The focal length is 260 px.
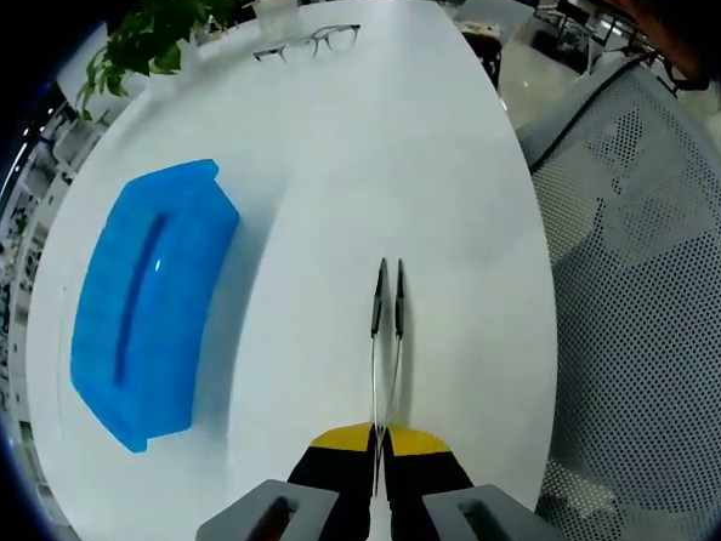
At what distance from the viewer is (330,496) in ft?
0.154

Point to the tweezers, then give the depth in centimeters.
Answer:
(376, 318), 13.0 centimeters

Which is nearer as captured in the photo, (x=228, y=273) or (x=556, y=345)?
(x=556, y=345)

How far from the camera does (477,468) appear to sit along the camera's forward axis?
9.6 cm

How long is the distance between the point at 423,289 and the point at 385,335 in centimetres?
3.3

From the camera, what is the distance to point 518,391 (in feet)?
0.363

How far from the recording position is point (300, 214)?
0.535 ft

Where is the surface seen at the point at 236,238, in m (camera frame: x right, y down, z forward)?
(-0.086, -0.024, 0.161)

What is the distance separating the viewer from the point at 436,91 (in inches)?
8.55

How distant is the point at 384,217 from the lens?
157mm

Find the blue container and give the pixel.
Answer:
(151, 300)

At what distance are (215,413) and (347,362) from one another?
0.091 m

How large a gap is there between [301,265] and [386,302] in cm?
5.4

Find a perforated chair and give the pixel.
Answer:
(659, 277)

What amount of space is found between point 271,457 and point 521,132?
0.338m

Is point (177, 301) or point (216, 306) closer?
point (177, 301)

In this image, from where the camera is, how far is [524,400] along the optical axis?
0.108m

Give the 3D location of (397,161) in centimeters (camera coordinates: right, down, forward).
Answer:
(2.5, -8.0, 17.5)

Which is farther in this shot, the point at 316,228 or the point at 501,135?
the point at 501,135

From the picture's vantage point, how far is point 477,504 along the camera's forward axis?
0.039m
